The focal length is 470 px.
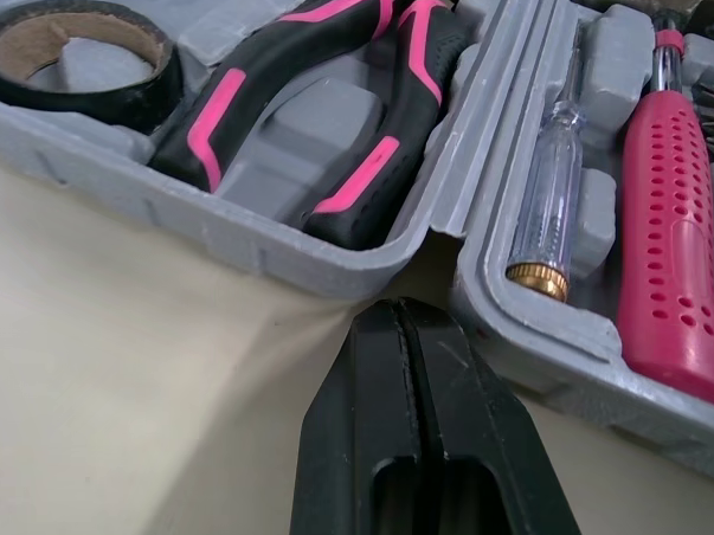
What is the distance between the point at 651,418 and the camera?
0.260 feet

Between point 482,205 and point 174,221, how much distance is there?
0.197 feet

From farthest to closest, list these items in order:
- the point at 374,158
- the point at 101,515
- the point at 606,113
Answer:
1. the point at 606,113
2. the point at 374,158
3. the point at 101,515

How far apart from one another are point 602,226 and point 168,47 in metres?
0.11

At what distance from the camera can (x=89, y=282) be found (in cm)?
9.4

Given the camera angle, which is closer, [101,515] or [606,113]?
[101,515]

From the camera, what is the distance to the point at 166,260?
0.10 m

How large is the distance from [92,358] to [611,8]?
7.65 inches

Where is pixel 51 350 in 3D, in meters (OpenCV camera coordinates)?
(-0.058, 0.016, 0.088)

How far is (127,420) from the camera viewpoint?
83 mm

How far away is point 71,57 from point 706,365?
5.67 inches

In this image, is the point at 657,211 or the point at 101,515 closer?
the point at 101,515

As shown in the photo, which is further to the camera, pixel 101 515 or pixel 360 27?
pixel 360 27

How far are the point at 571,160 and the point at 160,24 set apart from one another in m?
0.10

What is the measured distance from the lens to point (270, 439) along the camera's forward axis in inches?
3.27

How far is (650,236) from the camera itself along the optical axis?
0.338 ft

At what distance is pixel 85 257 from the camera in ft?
0.31

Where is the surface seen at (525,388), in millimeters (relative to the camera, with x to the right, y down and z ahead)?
(34, 24, 93)

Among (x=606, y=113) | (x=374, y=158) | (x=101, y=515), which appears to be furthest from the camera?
(x=606, y=113)

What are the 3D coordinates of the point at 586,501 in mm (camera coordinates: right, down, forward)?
(41, 42, 83)

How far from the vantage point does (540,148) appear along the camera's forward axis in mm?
110

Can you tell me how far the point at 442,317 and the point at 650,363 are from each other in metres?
0.04

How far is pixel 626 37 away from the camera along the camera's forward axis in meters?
0.15
